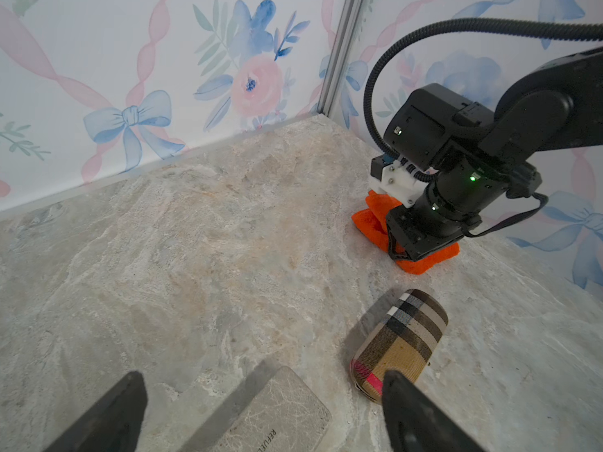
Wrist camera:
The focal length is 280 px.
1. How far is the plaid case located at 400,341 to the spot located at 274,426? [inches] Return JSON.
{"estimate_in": 7}
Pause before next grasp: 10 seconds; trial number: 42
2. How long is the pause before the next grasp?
10 seconds
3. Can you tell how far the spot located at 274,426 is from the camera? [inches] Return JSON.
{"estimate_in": 10}
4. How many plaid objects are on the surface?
There is one plaid object.
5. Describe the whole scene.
A black robot arm reaches in from the right and its gripper is at an orange cloth on a marbled stone-look surface. A plaid case and a grey rectangular object lie nearer the camera. Behind them are white panels decorated with flowers, ribbons and blue bows.
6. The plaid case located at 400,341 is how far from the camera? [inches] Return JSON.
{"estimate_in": 13}
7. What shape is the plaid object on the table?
Oblong with rounded ends
